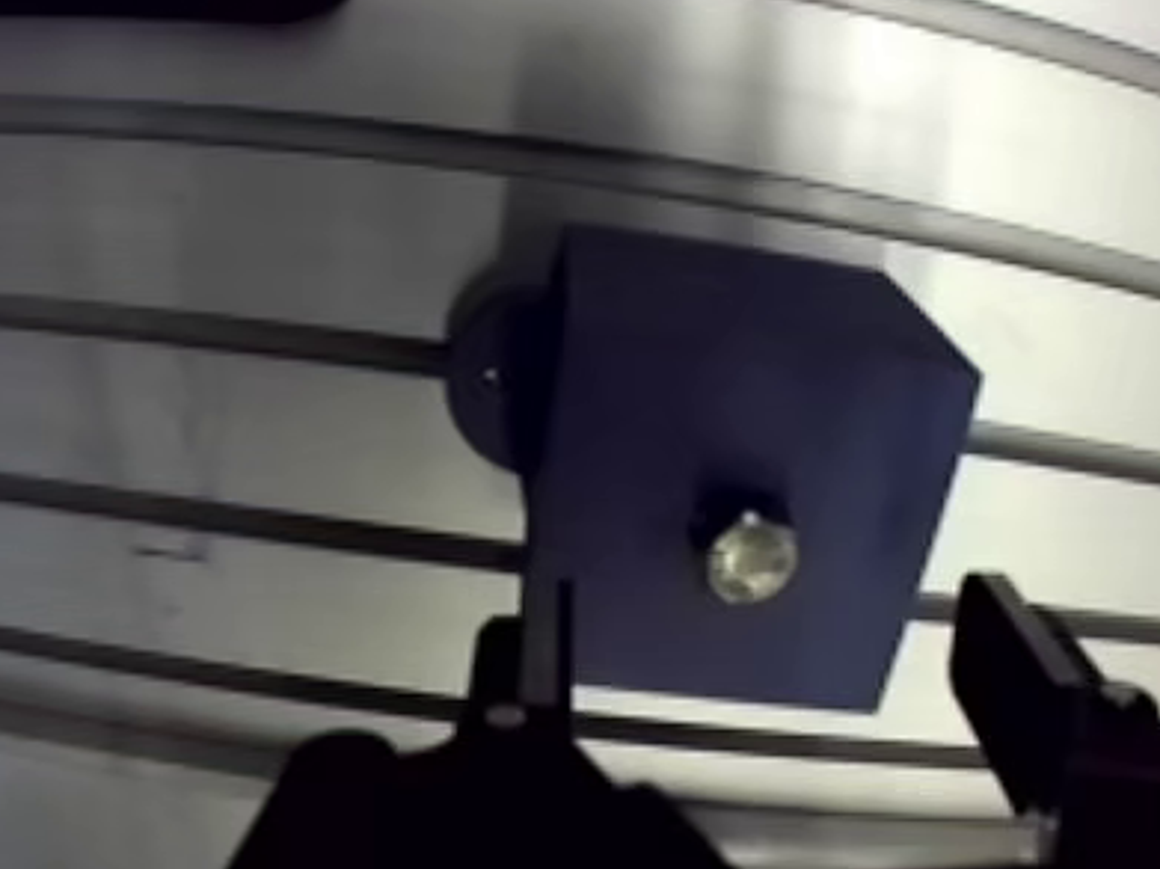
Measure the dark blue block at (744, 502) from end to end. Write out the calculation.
Physical span ≈ 9.4 cm
Endpoints: (720, 699), (776, 255)
Span in the image = sqrt((776 - 720)^2 + (699 - 255)^2) = 448 px
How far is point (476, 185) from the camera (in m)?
0.245
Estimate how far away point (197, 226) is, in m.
0.249
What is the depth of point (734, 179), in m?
0.251
